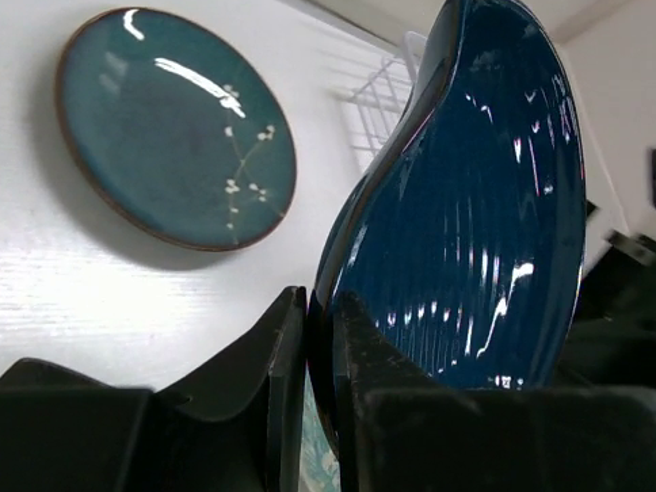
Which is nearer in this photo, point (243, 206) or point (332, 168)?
point (243, 206)

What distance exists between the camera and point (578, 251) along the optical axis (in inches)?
8.53

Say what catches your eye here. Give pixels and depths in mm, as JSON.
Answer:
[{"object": "teal plate", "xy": [176, 130], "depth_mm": 444}, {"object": "small dark blue plate", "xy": [473, 218], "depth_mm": 190}]

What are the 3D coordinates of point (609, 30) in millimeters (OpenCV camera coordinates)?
(461, -354, 846)

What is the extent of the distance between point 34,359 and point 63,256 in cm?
7.6

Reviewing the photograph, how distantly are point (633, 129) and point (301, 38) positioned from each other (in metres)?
0.554

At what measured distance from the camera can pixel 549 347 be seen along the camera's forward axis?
0.210 meters

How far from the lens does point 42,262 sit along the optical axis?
0.347 m

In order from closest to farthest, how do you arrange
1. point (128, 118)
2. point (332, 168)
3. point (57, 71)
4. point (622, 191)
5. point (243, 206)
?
point (57, 71) < point (128, 118) < point (243, 206) < point (332, 168) < point (622, 191)

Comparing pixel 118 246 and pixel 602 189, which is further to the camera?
pixel 602 189

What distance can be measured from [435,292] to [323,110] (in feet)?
1.512

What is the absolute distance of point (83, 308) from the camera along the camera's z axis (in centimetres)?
35.6

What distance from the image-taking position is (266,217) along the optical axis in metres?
0.462

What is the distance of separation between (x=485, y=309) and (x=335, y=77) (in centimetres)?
50.9

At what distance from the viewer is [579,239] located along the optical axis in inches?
8.52

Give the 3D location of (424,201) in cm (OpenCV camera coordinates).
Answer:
(3.2, -1.5, 17.7)

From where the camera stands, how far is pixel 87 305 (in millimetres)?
359

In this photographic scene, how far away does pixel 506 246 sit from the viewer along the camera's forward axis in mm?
198
